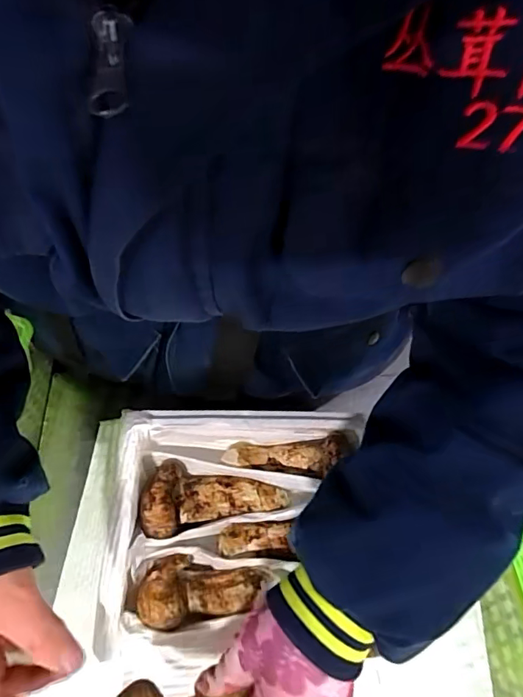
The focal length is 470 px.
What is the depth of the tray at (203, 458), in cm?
39.6
